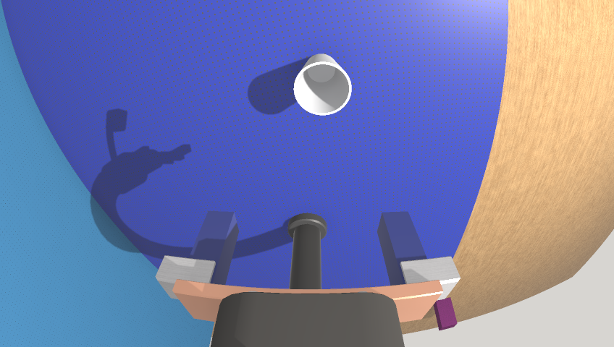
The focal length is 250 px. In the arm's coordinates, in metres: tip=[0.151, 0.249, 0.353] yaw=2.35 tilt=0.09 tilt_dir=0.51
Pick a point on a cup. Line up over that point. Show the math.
Cup: at (322, 86)
Going straight down, the gripper lands at: (313, 64)
Gap right in the image: about 0.014 m
Gap up in the image: about -0.030 m
Image right, in the arm's axes = (cos(yaw), sin(yaw)) = (cos(2.35), sin(2.35)) = (-0.703, 0.711)
Image up, in the arm's axes = (-sin(yaw), cos(yaw)) = (-0.711, -0.703)
Move = gap right * image right + gap up * image up = 0.014 * (-0.703, 0.711) + (-0.030) * (-0.711, -0.703) = (0.011, 0.031) m
Goal = tip + move = (0.151, 0.249) + (0.011, 0.031) = (0.162, 0.280) m
Length of the move = sqrt(0.011^2 + 0.031^2) = 0.033 m
Lined up before moving (within 0.02 m)? 0.033 >= 0.02, so no
